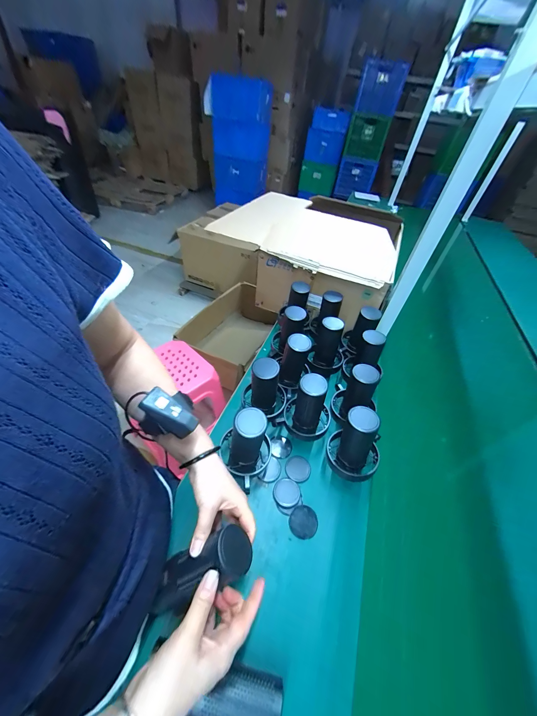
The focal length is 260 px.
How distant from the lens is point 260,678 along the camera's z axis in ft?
1.008

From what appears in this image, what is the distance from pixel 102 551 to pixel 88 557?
0.059ft

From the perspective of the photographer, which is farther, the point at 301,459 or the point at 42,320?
the point at 301,459

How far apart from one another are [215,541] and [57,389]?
26.5cm

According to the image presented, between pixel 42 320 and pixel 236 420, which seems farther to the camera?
pixel 236 420

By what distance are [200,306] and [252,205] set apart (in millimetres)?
1258

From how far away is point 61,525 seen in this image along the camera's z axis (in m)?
0.147

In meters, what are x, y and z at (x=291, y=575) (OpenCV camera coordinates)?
(0.037, 0.352, 0.418)

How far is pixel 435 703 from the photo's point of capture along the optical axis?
0.421 m

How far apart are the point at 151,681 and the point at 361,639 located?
452 millimetres

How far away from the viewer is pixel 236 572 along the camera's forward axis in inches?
11.78

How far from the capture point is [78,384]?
16.7cm

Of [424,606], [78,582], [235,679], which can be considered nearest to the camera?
[78,582]

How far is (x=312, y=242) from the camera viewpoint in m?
0.952

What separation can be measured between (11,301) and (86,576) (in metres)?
0.196

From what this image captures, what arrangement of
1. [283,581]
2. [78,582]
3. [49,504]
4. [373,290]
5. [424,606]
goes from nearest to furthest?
[49,504], [78,582], [283,581], [424,606], [373,290]

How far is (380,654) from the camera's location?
468 millimetres

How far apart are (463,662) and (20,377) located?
0.764 metres

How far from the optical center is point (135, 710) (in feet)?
0.691

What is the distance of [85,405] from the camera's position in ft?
0.547

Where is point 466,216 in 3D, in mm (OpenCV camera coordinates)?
(1637, -1170, 2133)

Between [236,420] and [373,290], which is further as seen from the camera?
[373,290]

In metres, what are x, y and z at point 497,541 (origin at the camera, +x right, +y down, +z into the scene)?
(0.472, 0.377, 0.531)
